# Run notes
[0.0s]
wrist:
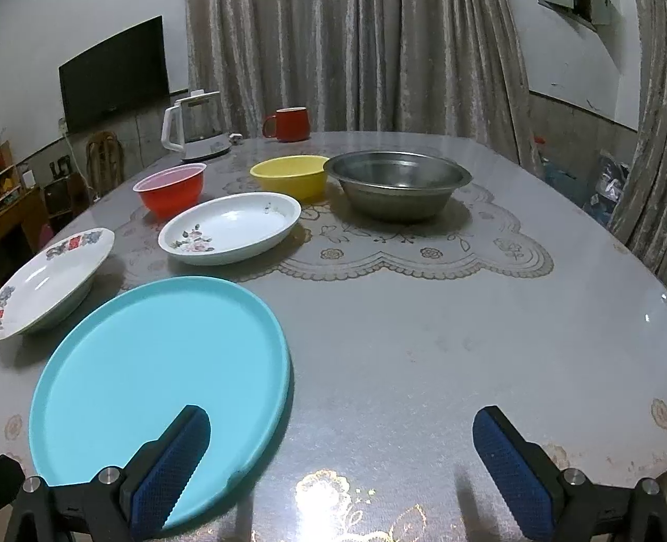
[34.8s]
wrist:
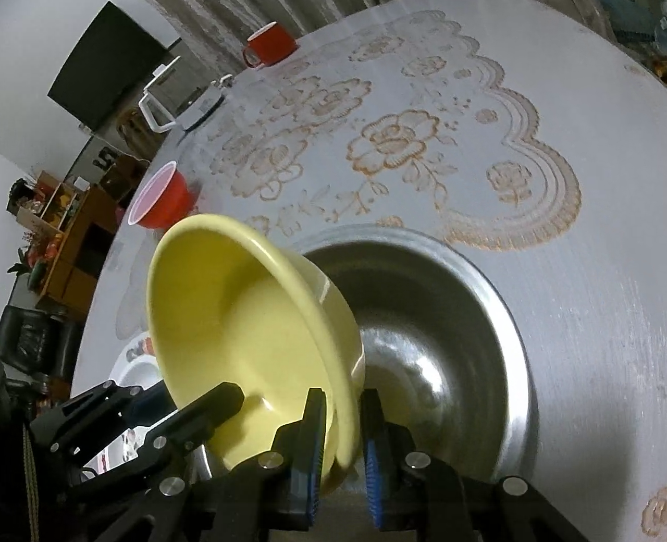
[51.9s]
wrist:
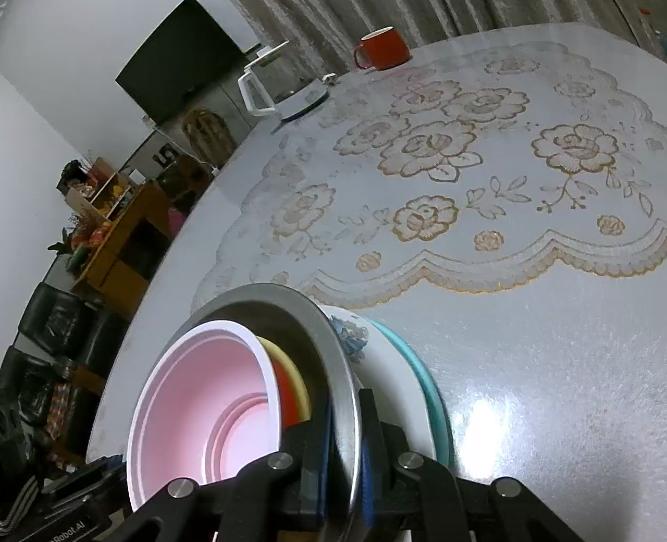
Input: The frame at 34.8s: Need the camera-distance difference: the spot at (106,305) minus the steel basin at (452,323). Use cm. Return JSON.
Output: {"value_cm": 32.7}
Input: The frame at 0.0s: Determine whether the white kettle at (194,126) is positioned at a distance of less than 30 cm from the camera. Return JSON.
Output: {"value": false}
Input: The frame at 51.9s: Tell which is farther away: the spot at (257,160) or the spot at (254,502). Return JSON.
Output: {"value": "spot at (257,160)"}
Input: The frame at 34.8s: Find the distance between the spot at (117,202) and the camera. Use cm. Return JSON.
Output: {"value_cm": 246.6}
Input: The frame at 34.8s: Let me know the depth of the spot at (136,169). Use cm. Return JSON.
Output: {"value_cm": 225.3}
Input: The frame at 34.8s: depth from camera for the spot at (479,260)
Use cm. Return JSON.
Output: {"value_cm": 18.1}
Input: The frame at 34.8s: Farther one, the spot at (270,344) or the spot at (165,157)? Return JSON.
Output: {"value": "spot at (165,157)"}
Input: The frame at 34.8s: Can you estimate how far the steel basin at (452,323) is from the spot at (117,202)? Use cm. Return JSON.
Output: {"value_cm": 319.4}
